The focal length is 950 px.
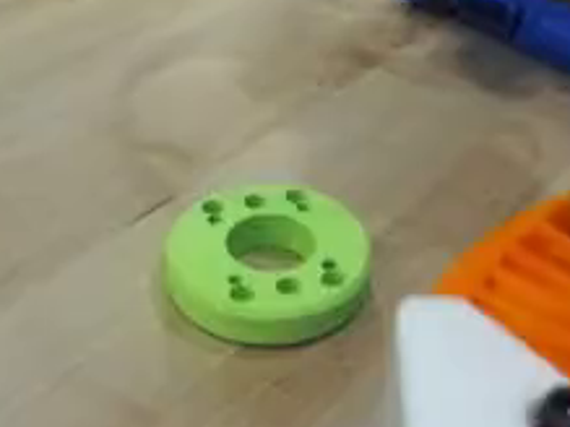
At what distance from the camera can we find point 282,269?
0.42 metres

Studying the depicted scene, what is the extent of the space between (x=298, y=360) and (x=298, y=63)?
0.24 m

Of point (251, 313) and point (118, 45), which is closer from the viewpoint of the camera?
point (251, 313)

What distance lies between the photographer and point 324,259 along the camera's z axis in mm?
402

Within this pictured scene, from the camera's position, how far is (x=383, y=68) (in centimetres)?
57.5

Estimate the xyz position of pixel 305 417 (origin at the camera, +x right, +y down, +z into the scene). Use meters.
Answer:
(0.008, 0.077, 0.361)

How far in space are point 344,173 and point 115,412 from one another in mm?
183

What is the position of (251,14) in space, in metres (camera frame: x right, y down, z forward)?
(-0.022, -0.131, 0.624)

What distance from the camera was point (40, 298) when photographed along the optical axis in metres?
0.41

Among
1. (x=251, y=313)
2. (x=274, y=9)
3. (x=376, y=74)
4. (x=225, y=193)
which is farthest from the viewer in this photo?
(x=274, y=9)

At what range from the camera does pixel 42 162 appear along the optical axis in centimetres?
48.3

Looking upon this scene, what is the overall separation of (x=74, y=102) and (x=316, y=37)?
6.38 inches

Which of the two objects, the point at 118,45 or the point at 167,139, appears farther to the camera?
the point at 118,45

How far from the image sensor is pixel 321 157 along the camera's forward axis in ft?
1.63

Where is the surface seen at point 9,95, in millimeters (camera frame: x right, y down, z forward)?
(-151, -66, 533)

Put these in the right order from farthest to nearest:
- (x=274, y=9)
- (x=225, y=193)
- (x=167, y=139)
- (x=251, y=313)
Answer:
(x=274, y=9) → (x=167, y=139) → (x=225, y=193) → (x=251, y=313)

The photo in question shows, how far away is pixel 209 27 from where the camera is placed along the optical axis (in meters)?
0.60

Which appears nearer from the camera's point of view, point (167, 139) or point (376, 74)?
point (167, 139)

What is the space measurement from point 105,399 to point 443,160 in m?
0.23

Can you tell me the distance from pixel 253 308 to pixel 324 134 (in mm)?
161

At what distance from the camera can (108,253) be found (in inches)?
16.98

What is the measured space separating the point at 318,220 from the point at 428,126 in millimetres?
131

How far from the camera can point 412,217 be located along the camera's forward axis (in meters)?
0.46
